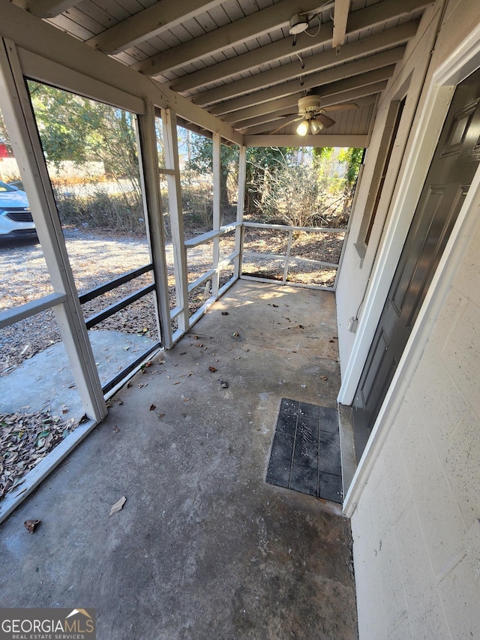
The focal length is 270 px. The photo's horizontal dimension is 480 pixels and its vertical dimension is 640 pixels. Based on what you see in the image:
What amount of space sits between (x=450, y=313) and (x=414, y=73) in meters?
2.02

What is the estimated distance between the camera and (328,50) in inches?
89.7

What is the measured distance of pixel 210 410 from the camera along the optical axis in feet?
7.77

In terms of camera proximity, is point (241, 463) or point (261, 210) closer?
point (241, 463)

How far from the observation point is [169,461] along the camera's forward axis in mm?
1940

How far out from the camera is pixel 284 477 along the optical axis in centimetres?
187

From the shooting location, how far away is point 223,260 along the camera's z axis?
4.51 meters

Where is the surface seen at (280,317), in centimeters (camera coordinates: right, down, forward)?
(62, -3, 401)

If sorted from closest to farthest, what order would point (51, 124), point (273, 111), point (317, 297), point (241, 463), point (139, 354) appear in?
1. point (51, 124)
2. point (241, 463)
3. point (139, 354)
4. point (273, 111)
5. point (317, 297)

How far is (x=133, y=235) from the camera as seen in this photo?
7.84ft

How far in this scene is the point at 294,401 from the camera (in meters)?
2.50

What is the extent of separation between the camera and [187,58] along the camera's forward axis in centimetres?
192

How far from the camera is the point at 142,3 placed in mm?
1499

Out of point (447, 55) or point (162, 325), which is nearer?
point (447, 55)

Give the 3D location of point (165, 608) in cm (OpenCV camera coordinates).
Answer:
(-36, 139, 128)

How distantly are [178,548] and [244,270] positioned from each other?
4.93m

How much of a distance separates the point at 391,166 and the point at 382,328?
142 centimetres

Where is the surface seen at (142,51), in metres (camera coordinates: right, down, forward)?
(-0.70, -1.92, 1.91)

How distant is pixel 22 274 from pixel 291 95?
345 cm

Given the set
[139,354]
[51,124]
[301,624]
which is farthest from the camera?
[139,354]

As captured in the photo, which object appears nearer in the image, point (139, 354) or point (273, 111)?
point (139, 354)

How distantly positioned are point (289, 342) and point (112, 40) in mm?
3029

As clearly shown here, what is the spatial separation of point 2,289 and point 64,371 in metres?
1.24
